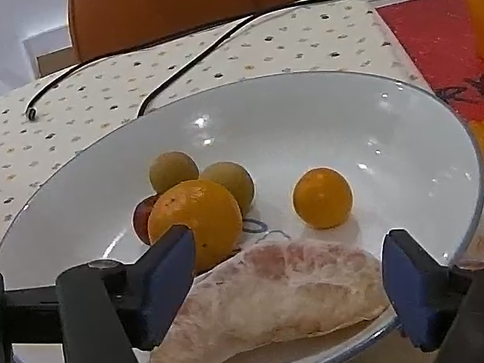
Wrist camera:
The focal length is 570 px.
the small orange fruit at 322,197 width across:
2.4 cm
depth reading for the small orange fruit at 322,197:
22.9 cm
